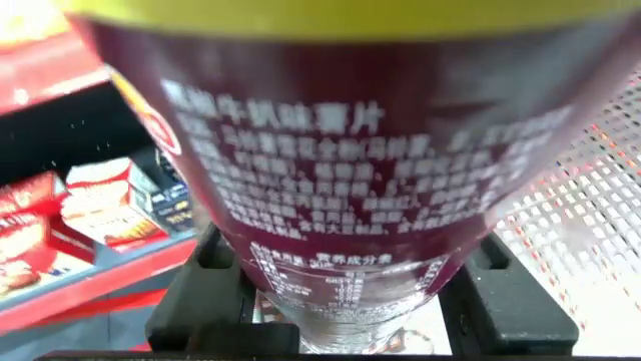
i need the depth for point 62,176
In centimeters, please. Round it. The camera is 57 cm from point 62,176.
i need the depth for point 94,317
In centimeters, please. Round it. The camera is 92 cm from point 94,317.
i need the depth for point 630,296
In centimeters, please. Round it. The camera is 24 cm from point 630,296.
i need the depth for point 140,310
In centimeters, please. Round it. The camera is 92 cm from point 140,310.
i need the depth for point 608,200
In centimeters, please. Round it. The camera is 28 cm from point 608,200.
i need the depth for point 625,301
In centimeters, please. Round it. The camera is 24 cm from point 625,301.
